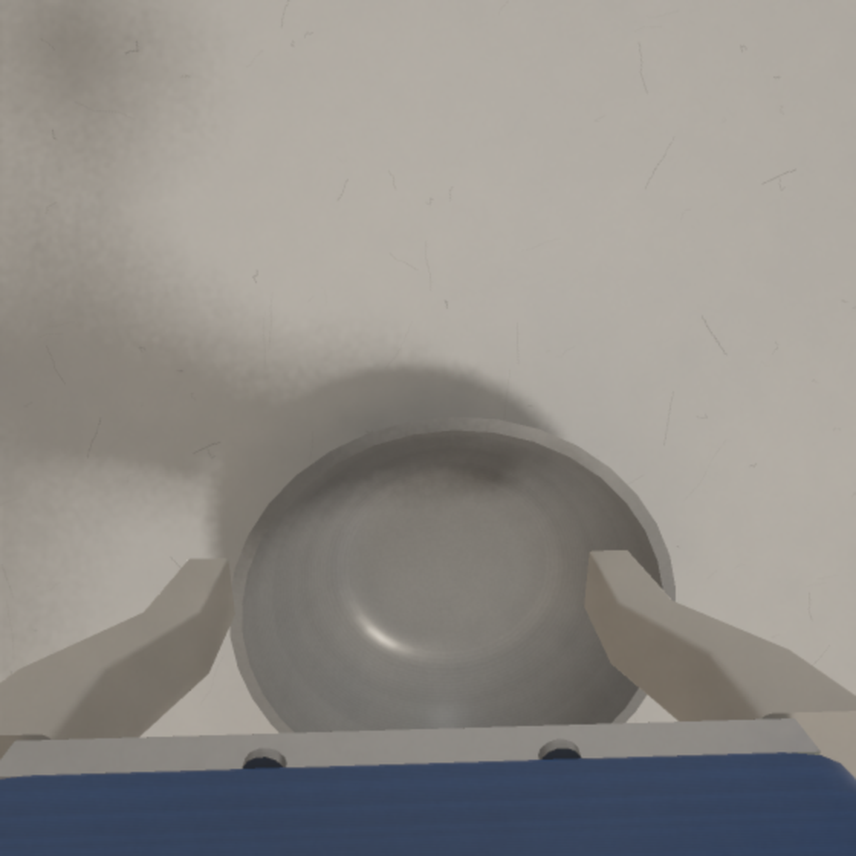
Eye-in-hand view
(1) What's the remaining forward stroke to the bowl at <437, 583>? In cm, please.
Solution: Approx. 4.4 centimetres.
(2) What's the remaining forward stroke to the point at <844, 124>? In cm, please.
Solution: Approx. 4.9 centimetres.
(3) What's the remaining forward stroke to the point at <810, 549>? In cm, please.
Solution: Approx. 4.8 centimetres.
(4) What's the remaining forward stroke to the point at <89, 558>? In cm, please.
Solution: Approx. 4.9 centimetres.
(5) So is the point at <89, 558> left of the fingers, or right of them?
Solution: Left.
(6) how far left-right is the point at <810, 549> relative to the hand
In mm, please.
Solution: Right 117 millimetres.
